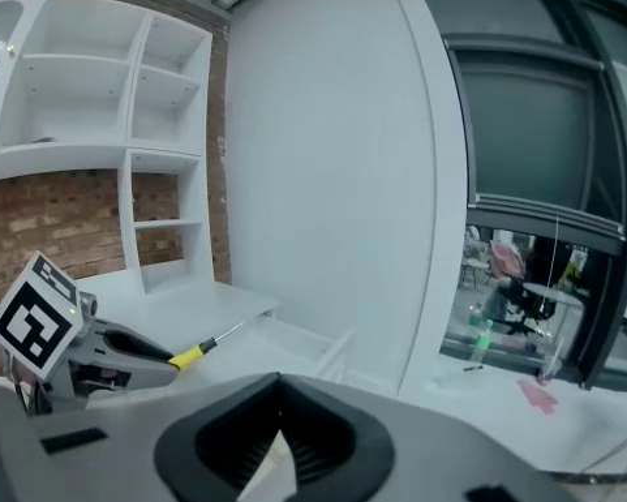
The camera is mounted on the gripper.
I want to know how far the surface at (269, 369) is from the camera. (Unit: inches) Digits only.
16.6

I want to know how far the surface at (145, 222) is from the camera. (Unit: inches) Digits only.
19.8

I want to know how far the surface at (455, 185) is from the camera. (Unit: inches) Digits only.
20.8

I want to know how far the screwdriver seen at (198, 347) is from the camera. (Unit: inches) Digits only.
7.9

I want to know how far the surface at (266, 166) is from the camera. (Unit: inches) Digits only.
35.3

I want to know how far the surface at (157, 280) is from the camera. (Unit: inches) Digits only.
25.7

